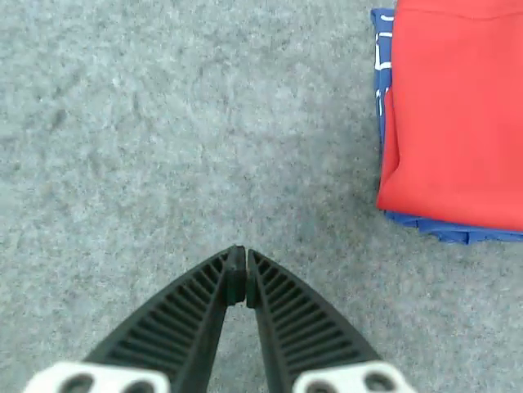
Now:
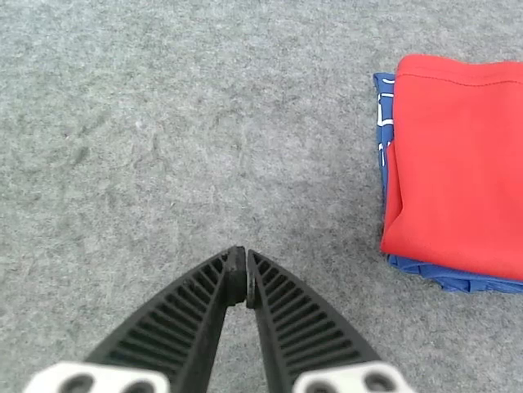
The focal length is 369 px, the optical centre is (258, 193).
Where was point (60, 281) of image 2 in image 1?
[51, 252]
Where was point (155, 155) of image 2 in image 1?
[137, 115]
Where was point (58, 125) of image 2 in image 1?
[30, 87]
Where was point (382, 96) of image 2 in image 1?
[379, 35]
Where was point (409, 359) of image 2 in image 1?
[405, 311]
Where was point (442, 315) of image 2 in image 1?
[439, 267]
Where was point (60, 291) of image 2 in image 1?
[51, 261]
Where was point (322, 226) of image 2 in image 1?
[316, 182]
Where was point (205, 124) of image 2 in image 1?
[188, 78]
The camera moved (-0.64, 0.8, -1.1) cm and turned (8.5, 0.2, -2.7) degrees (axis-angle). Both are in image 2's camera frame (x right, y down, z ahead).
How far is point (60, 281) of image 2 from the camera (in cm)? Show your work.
In image 1: (51, 252)
Lens distortion: small
With the camera's turn undone = (51, 252) rotated by (-8.5, -0.2, 2.7) degrees = (38, 300)
Parallax in x = 38 - 60 = -22 px
Pixels from centre = 38 - 258 = -220 px
Depth = (focal length × move right - pixels from centre × move ahead) / parallax = (369 × (-0.64) - (-220) × (-1.1)) / (-22) = (-236.16 - 242) / (-22) = -478.16 / (-22) = 21.7 cm
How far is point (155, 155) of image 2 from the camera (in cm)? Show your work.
In image 1: (137, 115)
Lens distortion: small
With the camera's turn undone = (137, 115) rotated by (-8.5, -0.2, 2.7) degrees = (141, 165)
Parallax in x = 141 - 155 = -14 px
Pixels from centre = 141 - 258 = -117 px
Depth = (focal length × move right - pixels from centre × move ahead) / parallax = (369 × (-0.64) - (-117) × (-1.1)) / (-14) = (-236.16 - 128.7) / (-14) = -364.86 / (-14) = 26.1 cm
